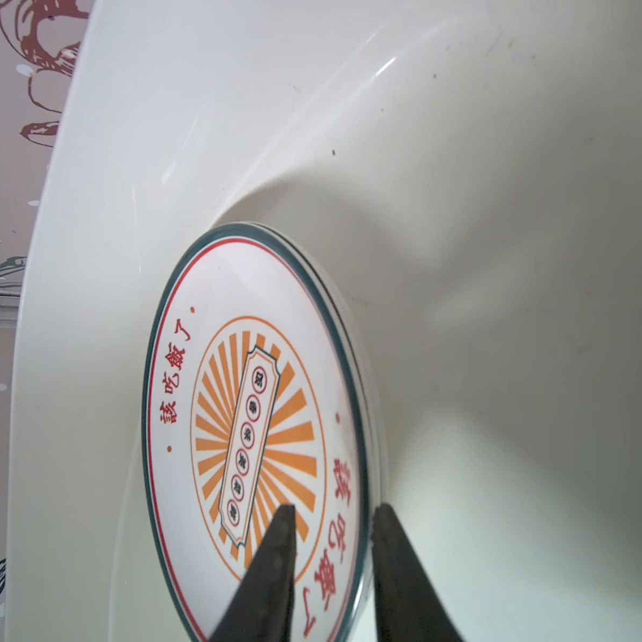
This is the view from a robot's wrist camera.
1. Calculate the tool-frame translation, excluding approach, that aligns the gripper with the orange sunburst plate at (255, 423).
To line the gripper up with the orange sunburst plate at (255, 423) in its own frame, it should move 3.3 centimeters left and 2.5 centimeters down.
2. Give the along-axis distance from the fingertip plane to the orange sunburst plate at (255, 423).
I'd say 6.2 centimeters.
